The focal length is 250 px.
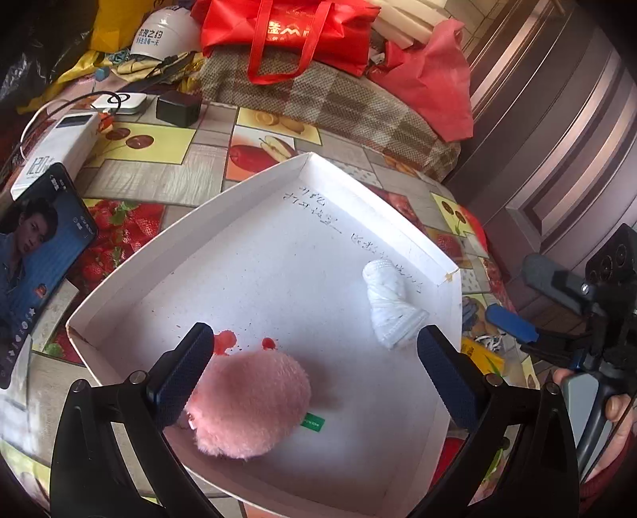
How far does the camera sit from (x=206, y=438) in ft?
0.305

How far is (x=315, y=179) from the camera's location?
292 mm

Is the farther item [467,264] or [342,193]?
[467,264]

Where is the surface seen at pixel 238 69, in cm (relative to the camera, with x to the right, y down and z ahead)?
(-16.5, -41.2, 39.0)

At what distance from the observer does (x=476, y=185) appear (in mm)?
682

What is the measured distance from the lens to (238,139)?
1.035 ft

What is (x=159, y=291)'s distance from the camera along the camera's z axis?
0.509ft

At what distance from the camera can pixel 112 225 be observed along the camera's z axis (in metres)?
0.165

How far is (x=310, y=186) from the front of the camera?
299 millimetres

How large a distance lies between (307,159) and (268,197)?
0.072 metres

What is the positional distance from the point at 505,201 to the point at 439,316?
2.241 ft

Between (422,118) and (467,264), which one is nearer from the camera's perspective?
(467,264)

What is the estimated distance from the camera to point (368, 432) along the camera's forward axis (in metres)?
0.160

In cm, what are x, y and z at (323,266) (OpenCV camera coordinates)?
(0.8, 0.5, 23.9)

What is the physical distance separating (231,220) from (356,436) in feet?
0.705

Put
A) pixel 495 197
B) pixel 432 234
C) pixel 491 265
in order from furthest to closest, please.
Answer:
pixel 495 197
pixel 491 265
pixel 432 234

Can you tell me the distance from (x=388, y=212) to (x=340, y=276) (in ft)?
0.344

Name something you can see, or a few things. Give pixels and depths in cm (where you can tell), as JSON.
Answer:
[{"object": "white power bank", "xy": [60, 147]}, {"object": "shallow white box", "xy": [190, 223], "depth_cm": 16.2}, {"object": "rolled white sock", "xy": [391, 305], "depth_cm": 20.5}, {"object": "phone", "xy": [36, 255]}, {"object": "plaid cushion", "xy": [338, 99], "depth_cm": 47.1}, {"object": "black adapter", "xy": [178, 108], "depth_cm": 25.4}]
